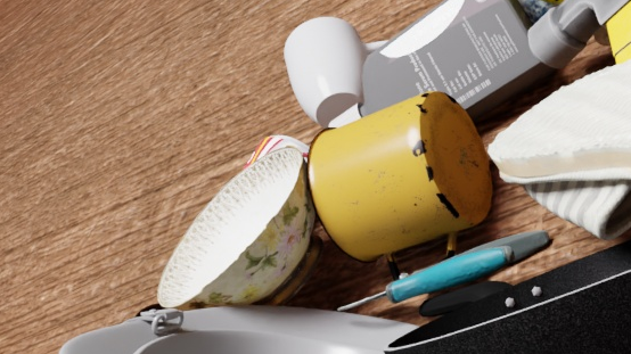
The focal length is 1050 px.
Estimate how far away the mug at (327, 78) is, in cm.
91.3
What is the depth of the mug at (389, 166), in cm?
72.4
